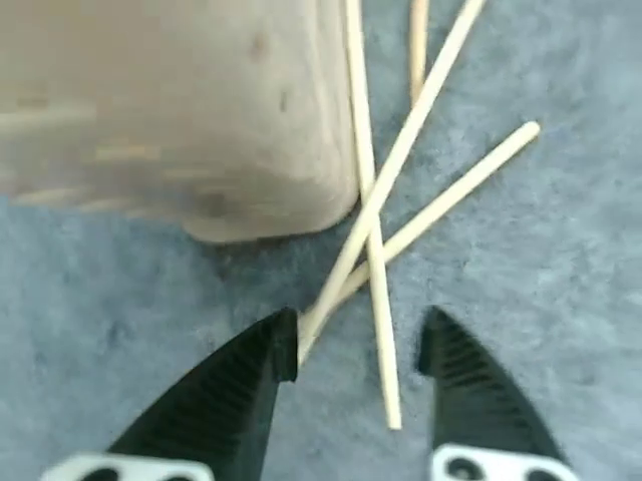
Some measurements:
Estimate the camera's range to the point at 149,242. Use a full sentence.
The range from the camera to the point at 149,242 is 178 millimeters.
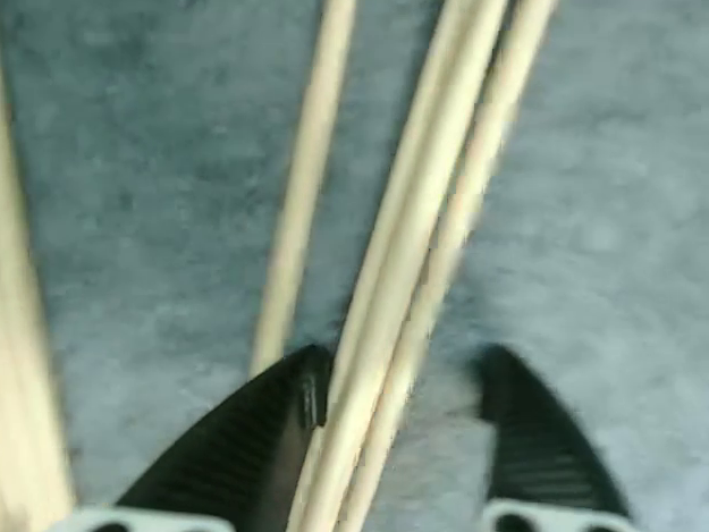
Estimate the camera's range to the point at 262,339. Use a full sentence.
The range from the camera to the point at 262,339 is 141 millimeters.
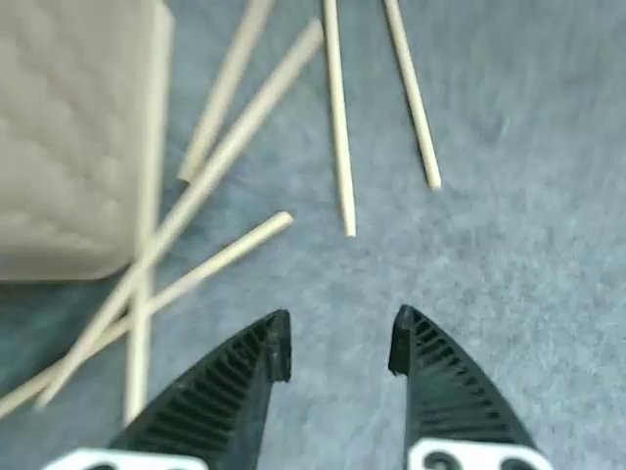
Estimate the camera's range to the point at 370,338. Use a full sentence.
The range from the camera to the point at 370,338 is 195 millimeters.
